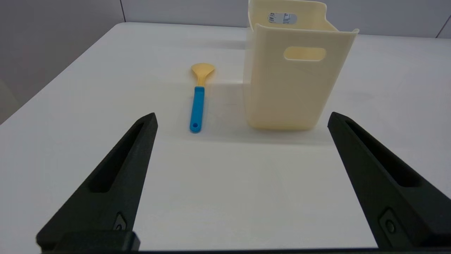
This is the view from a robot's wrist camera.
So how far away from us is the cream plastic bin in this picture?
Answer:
Relative to the camera, the cream plastic bin sits at a depth of 23.0cm.
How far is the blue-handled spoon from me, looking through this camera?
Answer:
The blue-handled spoon has a depth from the camera of 37.9cm.
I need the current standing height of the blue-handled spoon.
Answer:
In this pose, the height of the blue-handled spoon is 1.7cm.
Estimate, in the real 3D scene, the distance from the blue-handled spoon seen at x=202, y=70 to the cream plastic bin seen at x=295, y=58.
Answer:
The direct distance between the blue-handled spoon seen at x=202, y=70 and the cream plastic bin seen at x=295, y=58 works out to 18.8cm.
